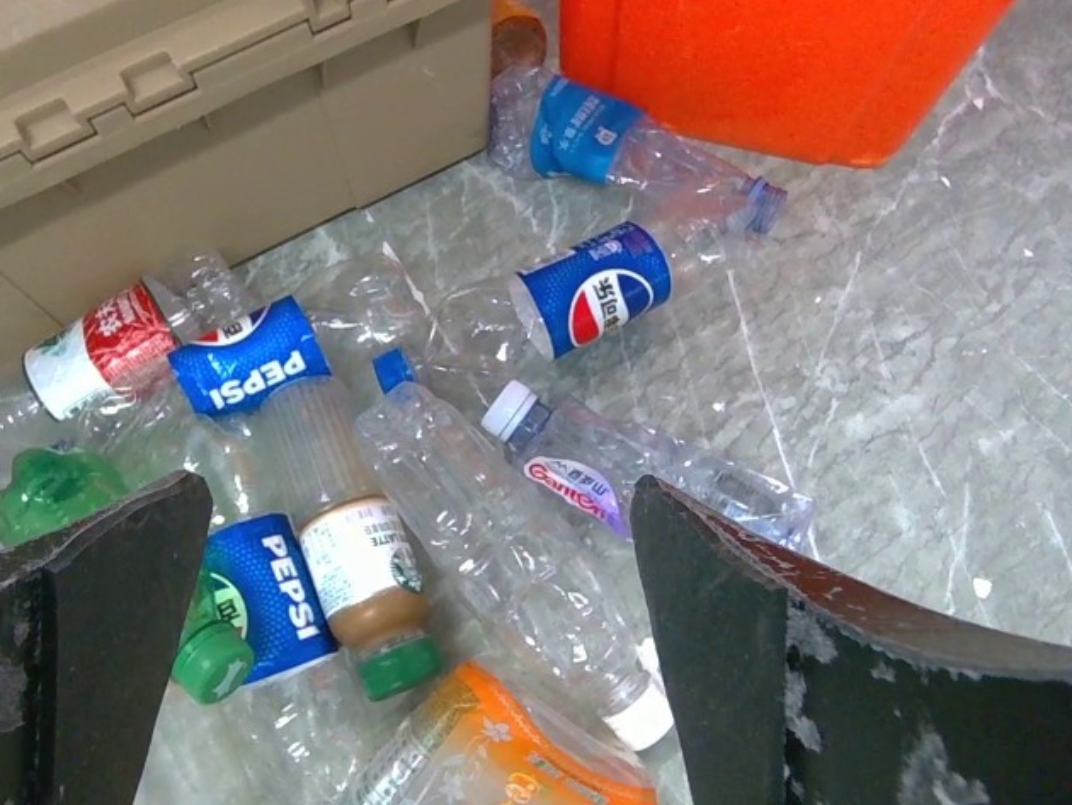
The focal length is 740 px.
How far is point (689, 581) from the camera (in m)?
0.114
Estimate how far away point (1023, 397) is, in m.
0.415
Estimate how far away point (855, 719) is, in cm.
6.9
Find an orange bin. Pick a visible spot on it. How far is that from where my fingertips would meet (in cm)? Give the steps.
Where the fingertips would meet: at (417, 487), depth ≈ 14.9 cm
Orange bin: at (802, 74), depth ≈ 43.0 cm
Ahead = object depth - fingertip depth = 43.0 - 14.9 = 28.1 cm
Right of the fingertips ≈ 21.6 cm
Down from the fingertips ≈ -21.1 cm
Straight-line distance = √(ahead² + right² + down²) = √(28.1² + 21.6² + (-21.1)²) = 41.2 cm
